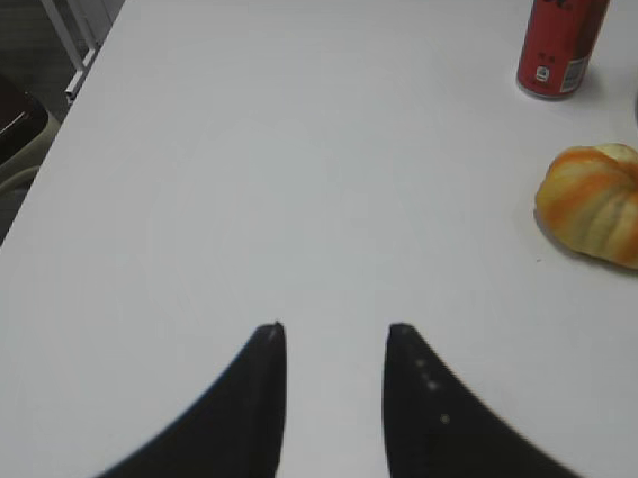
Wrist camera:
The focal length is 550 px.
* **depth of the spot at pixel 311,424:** 12.7in
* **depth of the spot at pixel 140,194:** 17.2in
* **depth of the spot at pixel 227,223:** 16.2in
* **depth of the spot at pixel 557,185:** 13.9in
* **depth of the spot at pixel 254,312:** 14.5in
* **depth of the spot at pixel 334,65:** 20.1in
